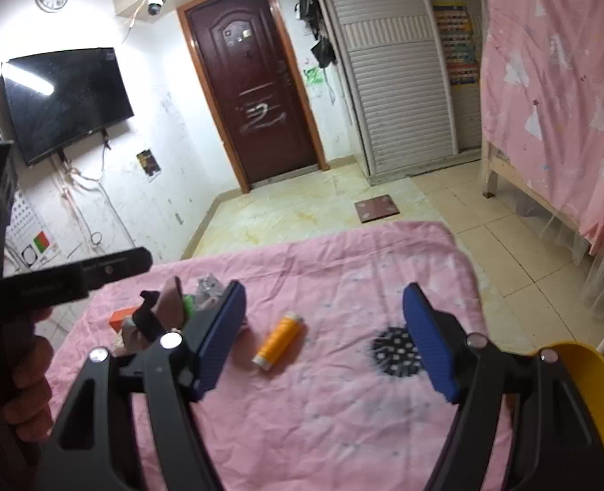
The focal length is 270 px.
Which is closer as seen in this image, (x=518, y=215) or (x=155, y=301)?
(x=155, y=301)

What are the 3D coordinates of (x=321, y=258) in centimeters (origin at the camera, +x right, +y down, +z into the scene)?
(2.1, 1.5, 29.8)

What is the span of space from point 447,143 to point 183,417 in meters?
2.263

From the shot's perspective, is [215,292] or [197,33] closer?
[215,292]

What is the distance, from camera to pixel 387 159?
1.911 meters

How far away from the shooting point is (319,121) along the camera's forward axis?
2311 millimetres

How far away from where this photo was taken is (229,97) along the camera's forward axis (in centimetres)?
223.1

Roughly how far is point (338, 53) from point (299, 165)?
1.285 m

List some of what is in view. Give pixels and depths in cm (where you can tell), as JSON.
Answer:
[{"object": "orange bottle", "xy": [277, 340], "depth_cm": 22.1}, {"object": "yellow bin", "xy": [593, 393]}]

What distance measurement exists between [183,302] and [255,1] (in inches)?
106.83

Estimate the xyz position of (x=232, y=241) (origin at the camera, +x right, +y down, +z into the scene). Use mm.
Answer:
(-532, -27, 2024)

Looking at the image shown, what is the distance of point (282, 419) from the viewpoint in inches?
6.81

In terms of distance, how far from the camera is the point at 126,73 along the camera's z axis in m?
1.399

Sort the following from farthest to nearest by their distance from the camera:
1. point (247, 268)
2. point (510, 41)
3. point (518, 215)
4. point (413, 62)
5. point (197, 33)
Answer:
point (197, 33), point (413, 62), point (518, 215), point (510, 41), point (247, 268)

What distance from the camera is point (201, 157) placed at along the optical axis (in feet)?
8.179

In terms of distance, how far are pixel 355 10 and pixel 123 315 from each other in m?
1.982

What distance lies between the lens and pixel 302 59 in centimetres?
196.4

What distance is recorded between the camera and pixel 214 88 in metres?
2.166
